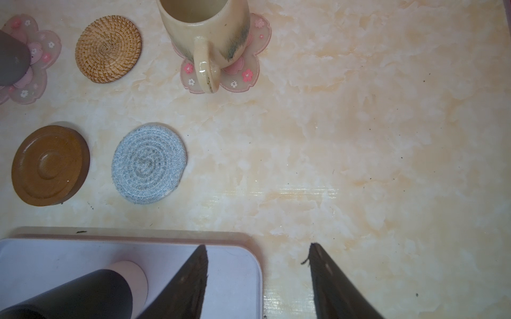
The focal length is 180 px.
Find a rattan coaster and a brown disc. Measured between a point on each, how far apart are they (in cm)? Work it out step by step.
Rattan coaster: pixel (107, 49), depth ≈ 28.3 cm
Brown disc: pixel (50, 166), depth ≈ 26.2 cm
Difference across the image ≈ 18.4 cm
Depth difference = 28.3 - 26.2 = 2.1 cm
Distance = sqrt(difference across the image^2 + depth difference^2) = sqrt(18.4^2 + 2.1^2) = 18.5 cm
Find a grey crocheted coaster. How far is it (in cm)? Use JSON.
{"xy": [149, 162], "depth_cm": 25.1}
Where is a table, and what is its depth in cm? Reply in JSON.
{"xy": [387, 137], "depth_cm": 23.9}
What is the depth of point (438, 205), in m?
0.224
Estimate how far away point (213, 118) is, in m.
0.261
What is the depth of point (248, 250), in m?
0.219
